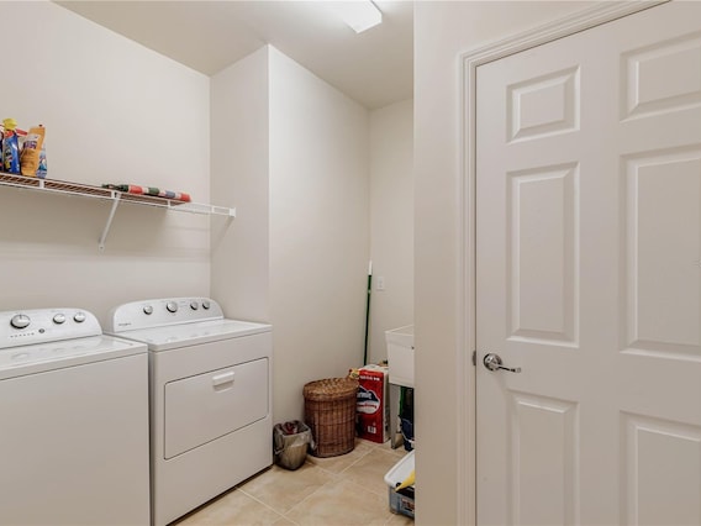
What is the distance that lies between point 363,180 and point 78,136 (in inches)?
81.2

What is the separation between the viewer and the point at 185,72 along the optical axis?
2864 mm

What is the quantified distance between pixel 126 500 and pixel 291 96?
248 centimetres

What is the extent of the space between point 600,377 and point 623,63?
1016 mm

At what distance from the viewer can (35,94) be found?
214cm

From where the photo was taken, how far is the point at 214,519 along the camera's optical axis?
2048 mm

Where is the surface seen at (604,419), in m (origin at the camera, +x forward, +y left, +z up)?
(1.39, -0.84, -0.52)

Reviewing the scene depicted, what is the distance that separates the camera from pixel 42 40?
217 cm

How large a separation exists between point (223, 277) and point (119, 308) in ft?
2.44

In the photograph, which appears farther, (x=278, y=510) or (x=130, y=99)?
(x=130, y=99)

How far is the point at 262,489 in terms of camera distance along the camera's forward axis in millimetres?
2313

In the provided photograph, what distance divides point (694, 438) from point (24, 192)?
9.73ft

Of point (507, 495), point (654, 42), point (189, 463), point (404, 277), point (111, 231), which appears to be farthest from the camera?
point (404, 277)

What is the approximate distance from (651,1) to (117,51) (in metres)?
2.66

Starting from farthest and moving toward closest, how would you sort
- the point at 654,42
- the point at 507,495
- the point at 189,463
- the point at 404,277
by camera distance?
1. the point at 404,277
2. the point at 189,463
3. the point at 507,495
4. the point at 654,42

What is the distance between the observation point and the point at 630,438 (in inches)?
53.4

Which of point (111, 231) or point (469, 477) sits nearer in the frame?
point (469, 477)

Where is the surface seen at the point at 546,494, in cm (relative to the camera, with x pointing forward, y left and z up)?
(149, -69, -82)

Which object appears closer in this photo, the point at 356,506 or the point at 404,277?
the point at 356,506

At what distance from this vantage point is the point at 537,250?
4.91ft

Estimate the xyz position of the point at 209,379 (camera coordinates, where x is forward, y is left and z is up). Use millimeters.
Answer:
(2161, 739, -609)

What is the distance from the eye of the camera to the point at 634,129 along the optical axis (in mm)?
1330

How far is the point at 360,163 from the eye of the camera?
11.6 ft
